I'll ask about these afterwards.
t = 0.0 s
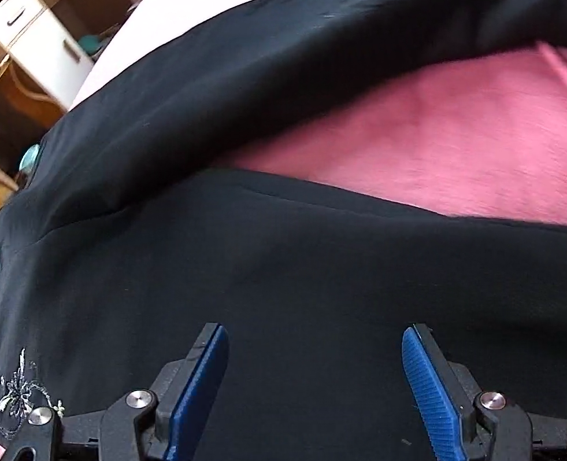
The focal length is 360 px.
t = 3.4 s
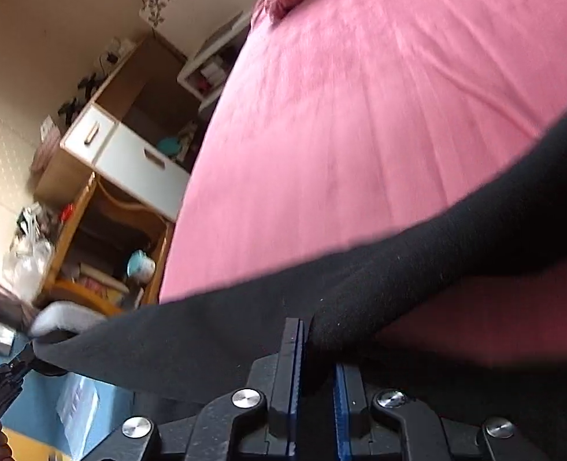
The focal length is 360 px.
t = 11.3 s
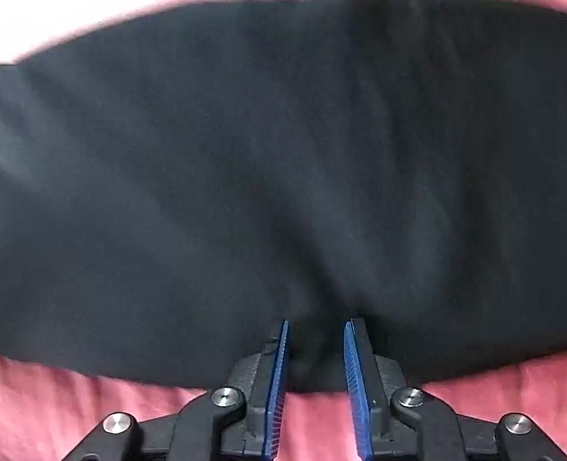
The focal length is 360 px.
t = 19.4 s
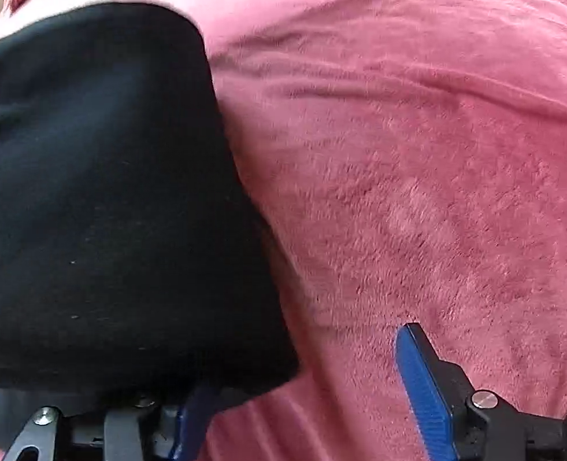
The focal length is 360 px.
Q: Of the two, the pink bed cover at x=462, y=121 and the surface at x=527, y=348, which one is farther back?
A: the pink bed cover at x=462, y=121
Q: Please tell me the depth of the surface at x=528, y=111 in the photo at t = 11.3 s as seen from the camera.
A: ~13 centimetres
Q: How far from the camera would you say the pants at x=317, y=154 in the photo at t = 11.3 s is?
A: ~14 centimetres
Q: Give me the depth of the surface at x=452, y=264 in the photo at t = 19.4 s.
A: ~14 centimetres
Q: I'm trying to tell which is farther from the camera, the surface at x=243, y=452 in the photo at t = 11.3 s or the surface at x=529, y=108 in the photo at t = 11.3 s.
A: the surface at x=529, y=108 in the photo at t = 11.3 s
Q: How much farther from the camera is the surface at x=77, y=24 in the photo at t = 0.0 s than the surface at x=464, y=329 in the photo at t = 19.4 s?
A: 148 centimetres
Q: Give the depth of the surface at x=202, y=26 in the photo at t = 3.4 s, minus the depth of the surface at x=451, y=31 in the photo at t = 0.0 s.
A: 145 centimetres
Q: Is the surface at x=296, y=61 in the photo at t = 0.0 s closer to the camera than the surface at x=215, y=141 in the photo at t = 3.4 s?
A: yes
